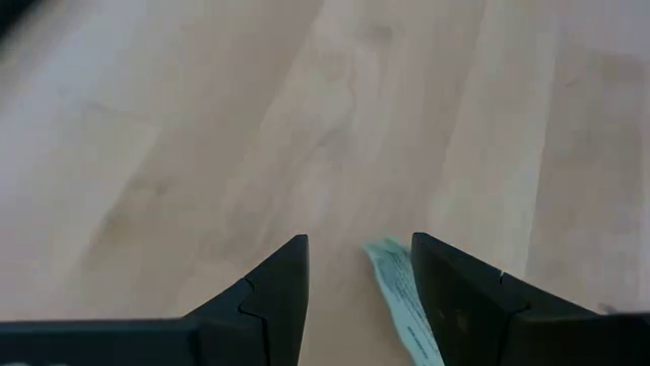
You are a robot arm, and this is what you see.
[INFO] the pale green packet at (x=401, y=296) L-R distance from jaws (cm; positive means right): 2.1
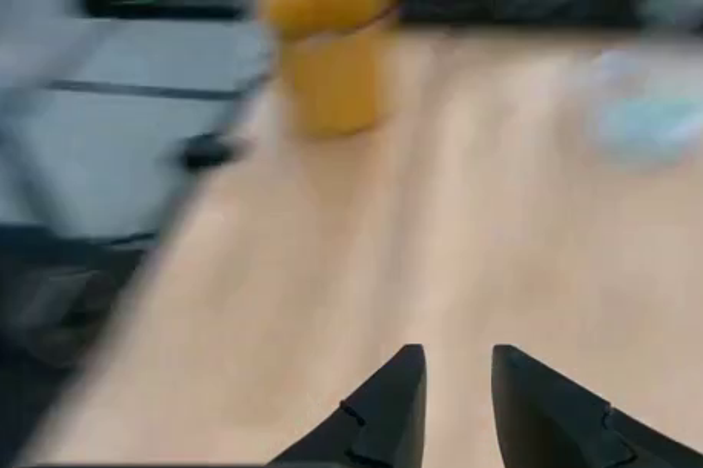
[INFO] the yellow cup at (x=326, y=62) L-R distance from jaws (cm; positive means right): -7.3
